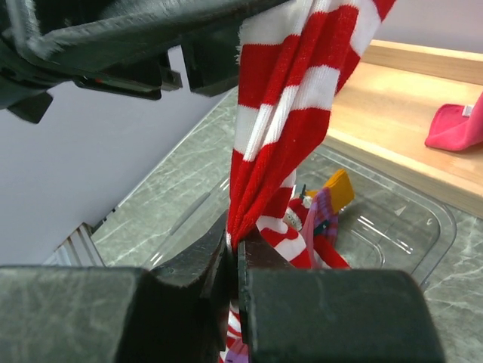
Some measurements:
If arms enter from the left and right edges of the photo and the nearer arm always does the grasp, should the right arm take the pink cloth near (455, 131)?
a. no b. yes
Answer:
b
If we cropped this photo down to only its left half, would the pink cloth near (455, 131) still be in it?
a. no b. yes
Answer:
a
